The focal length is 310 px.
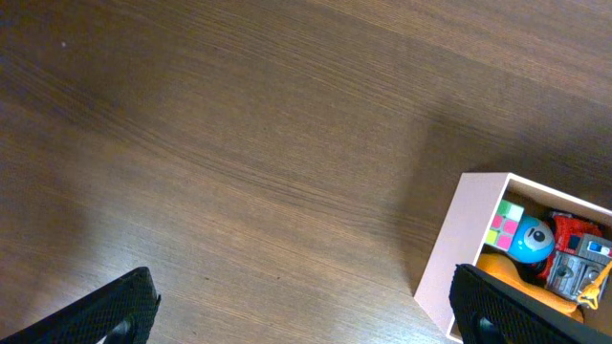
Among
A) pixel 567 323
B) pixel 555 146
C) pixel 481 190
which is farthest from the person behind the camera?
pixel 555 146

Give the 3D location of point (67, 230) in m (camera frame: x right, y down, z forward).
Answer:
(-0.339, 0.082, 0.434)

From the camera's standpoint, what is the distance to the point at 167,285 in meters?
0.431

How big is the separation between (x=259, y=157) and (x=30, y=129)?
331mm

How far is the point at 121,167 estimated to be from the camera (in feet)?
1.426

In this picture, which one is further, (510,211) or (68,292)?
(68,292)

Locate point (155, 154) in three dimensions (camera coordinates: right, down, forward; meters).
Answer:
(-0.214, -0.026, 0.434)

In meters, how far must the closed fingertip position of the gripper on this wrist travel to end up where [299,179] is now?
0.337

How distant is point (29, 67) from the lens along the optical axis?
439mm

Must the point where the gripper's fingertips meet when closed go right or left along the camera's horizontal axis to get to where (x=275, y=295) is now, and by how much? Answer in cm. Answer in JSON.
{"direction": "left", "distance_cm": 4.3}

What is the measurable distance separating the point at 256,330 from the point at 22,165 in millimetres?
405

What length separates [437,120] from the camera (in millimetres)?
430

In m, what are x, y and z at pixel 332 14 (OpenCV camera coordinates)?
(0.034, -0.223, 0.435)

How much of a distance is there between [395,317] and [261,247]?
0.209 m

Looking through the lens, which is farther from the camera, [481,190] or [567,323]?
[481,190]

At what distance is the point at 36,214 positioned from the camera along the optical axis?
1.426 ft

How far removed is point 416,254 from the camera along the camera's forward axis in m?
0.427

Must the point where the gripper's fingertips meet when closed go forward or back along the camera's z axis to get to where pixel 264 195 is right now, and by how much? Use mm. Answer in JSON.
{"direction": "forward", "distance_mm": 336}

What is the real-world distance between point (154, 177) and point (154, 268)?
5.00 inches

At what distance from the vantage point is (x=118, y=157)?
43.5 centimetres

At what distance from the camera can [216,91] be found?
43.5cm

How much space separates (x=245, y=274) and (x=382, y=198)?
0.217m

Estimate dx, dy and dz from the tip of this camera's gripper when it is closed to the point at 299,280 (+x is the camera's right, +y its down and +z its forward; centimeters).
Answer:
(-1.0, 11.5, 33.3)

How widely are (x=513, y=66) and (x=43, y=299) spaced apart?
2.414 feet

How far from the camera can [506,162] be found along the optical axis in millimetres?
428

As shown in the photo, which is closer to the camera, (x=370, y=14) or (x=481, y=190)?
(x=481, y=190)

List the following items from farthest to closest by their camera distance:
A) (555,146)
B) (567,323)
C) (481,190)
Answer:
(555,146) → (481,190) → (567,323)
